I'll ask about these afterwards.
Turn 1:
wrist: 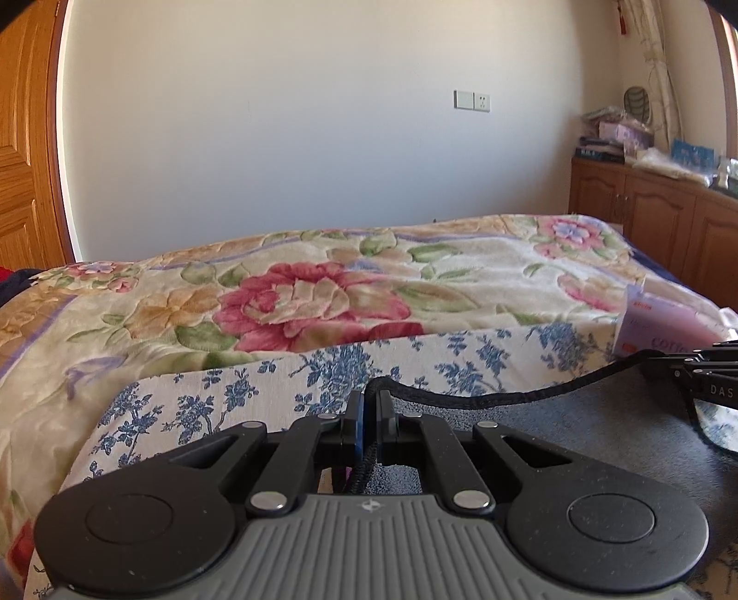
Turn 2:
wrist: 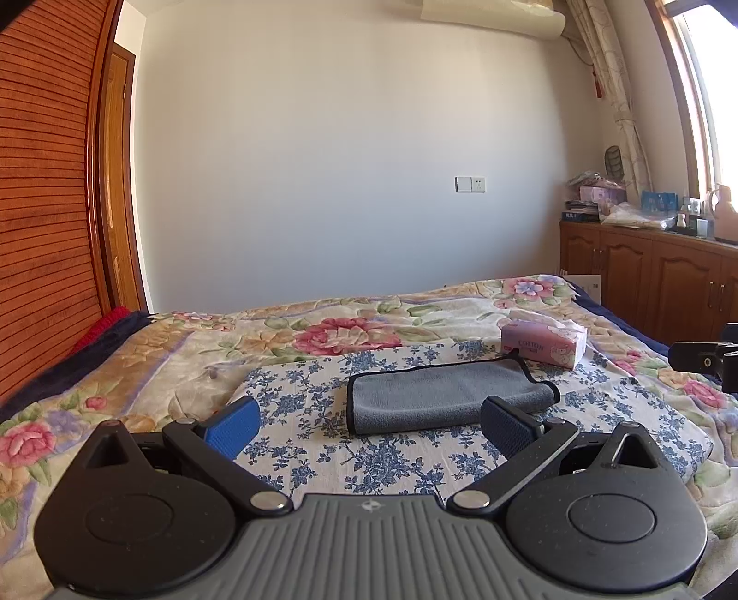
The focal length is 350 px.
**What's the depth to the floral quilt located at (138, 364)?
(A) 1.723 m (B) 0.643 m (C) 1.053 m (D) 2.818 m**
B

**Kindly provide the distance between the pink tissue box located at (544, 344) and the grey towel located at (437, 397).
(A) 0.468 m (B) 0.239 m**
B

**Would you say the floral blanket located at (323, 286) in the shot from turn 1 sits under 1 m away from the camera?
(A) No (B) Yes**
B

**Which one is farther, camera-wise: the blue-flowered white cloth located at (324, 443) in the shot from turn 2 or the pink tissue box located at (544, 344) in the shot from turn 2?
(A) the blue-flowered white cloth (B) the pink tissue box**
B

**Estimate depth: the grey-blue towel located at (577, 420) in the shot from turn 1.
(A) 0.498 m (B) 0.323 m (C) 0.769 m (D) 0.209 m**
D

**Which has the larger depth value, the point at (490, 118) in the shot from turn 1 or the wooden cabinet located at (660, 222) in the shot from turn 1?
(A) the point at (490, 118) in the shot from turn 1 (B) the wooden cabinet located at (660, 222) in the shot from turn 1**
A

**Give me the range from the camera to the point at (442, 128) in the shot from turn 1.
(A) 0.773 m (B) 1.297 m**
B

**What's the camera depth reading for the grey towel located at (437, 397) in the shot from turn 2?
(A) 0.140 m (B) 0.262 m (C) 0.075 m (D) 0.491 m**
D

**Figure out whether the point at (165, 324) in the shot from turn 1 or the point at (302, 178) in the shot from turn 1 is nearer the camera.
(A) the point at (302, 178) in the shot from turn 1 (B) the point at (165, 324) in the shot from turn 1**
B

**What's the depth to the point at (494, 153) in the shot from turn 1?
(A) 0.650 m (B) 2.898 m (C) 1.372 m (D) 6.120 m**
C

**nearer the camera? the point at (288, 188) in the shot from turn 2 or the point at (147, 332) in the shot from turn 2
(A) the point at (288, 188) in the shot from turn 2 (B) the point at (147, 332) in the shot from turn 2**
B

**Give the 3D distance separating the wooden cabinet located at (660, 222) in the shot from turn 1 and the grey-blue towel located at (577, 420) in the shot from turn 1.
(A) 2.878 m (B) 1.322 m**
B

